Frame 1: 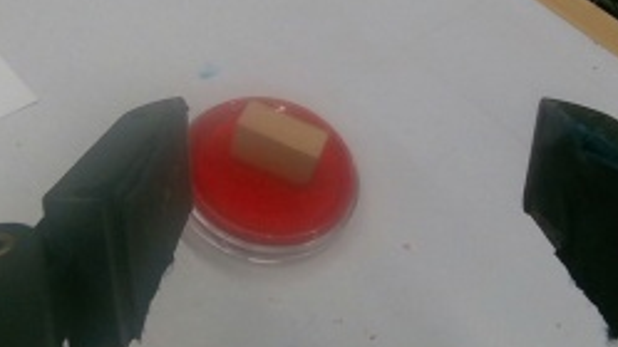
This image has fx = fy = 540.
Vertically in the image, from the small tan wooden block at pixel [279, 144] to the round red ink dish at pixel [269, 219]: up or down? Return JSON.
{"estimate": "down"}
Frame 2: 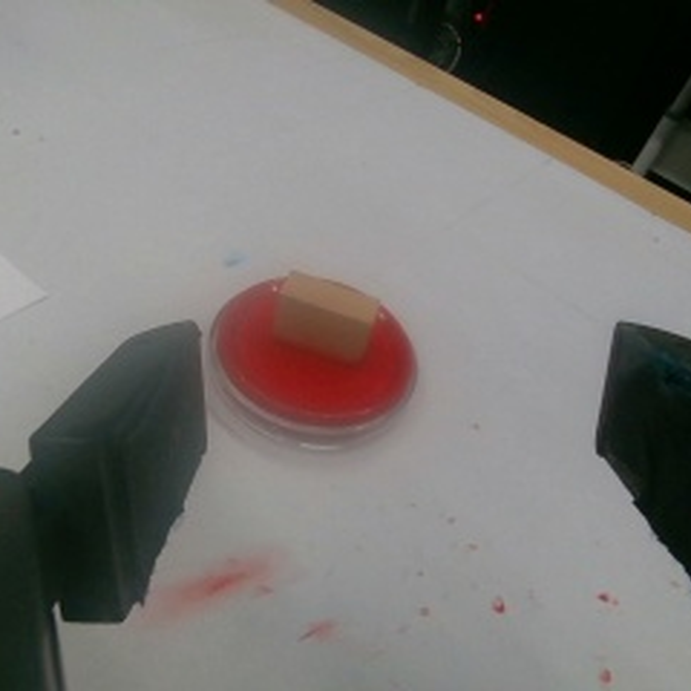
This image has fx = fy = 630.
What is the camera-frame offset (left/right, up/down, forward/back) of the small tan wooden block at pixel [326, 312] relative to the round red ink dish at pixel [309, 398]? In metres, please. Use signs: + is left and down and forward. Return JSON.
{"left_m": -0.006, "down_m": -0.030, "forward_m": 0.001}
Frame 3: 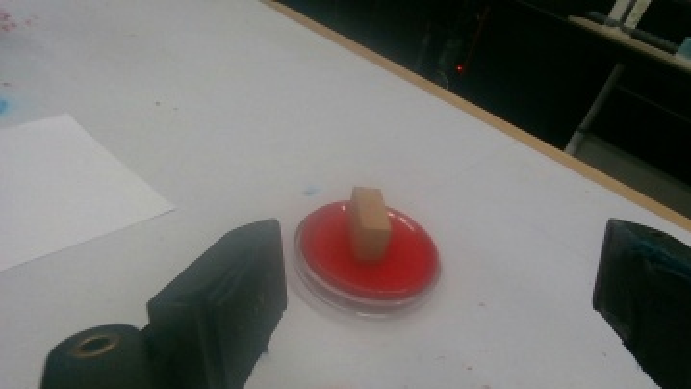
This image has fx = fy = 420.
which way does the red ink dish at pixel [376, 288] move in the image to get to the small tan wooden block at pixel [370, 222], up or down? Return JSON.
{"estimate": "up"}
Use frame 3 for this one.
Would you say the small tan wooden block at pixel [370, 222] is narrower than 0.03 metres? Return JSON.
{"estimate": true}
